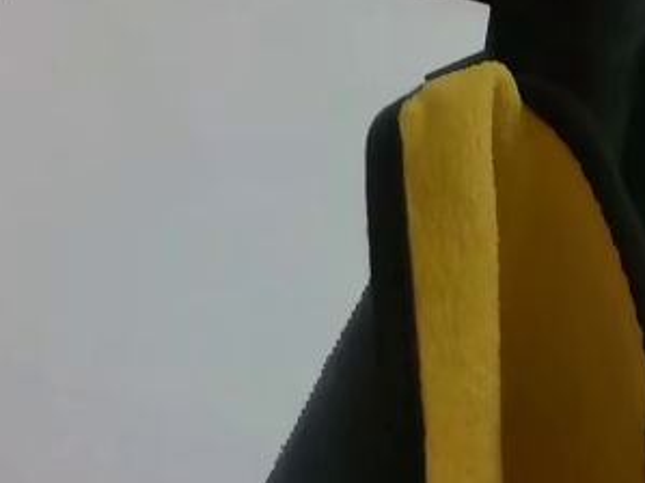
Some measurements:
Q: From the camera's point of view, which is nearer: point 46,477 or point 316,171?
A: In the depth comparison of point 46,477 and point 316,171, the closer one is point 46,477.
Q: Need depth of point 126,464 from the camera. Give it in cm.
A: The distance from the camera to point 126,464 comes out to 91.1 centimetres.
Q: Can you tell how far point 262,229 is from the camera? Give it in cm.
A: From the lens, point 262,229 is about 101.8 centimetres away.
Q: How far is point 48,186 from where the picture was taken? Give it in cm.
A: The z-distance from the camera to point 48,186 is 100.9 centimetres.
